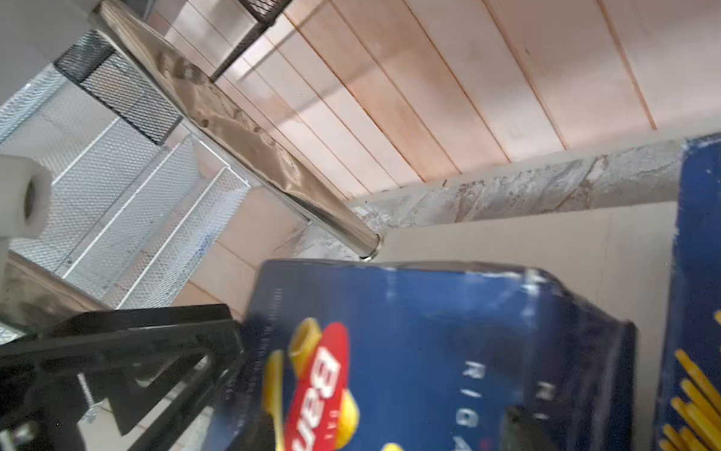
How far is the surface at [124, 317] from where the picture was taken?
approx. 9.3 inches
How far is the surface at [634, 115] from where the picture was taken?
approx. 13.1 inches
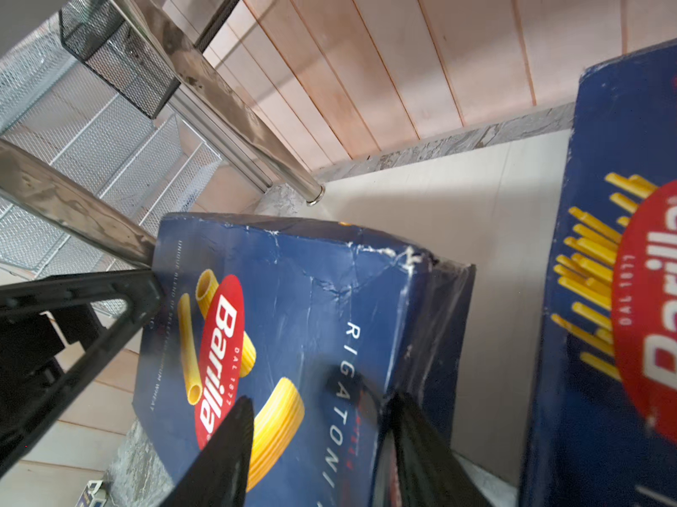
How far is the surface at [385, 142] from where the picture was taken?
approx. 18.5 inches
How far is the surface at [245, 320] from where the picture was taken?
approx. 5.1 inches
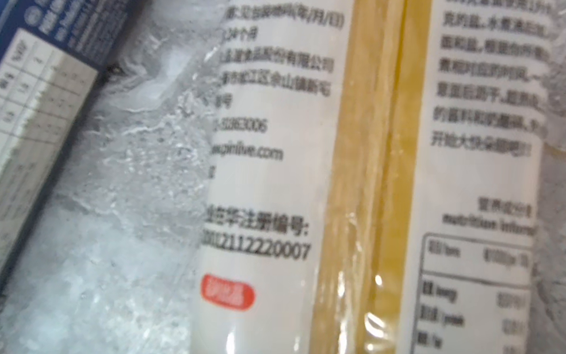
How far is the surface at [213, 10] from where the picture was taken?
approx. 4.4 inches
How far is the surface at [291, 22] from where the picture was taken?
approx. 2.6 inches
